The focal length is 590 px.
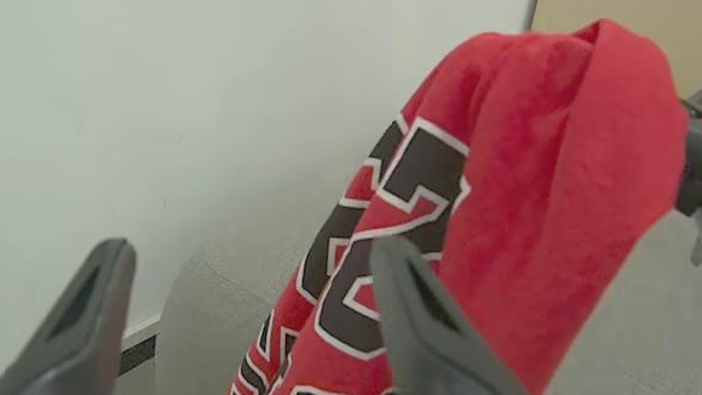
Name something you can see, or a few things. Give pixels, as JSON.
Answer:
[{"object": "hanging jersey", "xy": [527, 160]}]

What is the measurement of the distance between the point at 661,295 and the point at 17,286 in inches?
26.45

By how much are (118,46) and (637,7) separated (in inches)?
53.66

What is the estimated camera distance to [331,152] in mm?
1139

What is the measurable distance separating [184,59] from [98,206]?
226mm

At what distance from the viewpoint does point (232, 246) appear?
0.592 metres

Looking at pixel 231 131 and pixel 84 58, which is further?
pixel 231 131

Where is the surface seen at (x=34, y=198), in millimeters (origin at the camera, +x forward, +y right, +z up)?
(637, -367, 0)

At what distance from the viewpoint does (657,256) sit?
0.617 metres

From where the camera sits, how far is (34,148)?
2.028 feet

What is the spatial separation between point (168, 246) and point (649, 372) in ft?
2.035

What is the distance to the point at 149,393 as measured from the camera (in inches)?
32.10

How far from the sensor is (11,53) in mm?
564

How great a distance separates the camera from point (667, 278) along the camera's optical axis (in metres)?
0.584

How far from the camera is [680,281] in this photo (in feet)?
1.903

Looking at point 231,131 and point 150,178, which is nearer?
point 150,178

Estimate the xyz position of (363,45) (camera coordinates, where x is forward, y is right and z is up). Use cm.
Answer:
(111.4, 2.0, 27.9)
